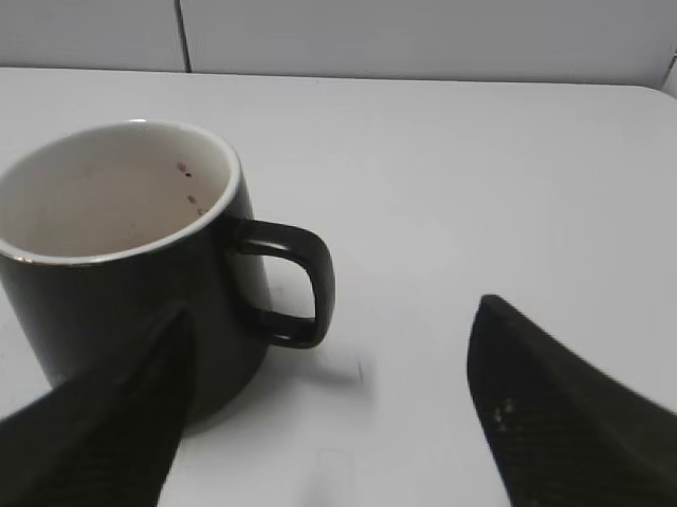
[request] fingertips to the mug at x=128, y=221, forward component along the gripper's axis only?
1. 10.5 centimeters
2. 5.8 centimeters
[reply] 1
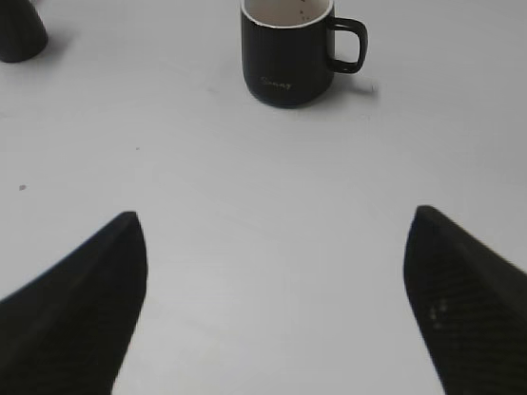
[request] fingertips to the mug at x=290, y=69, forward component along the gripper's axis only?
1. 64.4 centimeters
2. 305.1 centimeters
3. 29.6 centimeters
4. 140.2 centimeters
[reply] 3
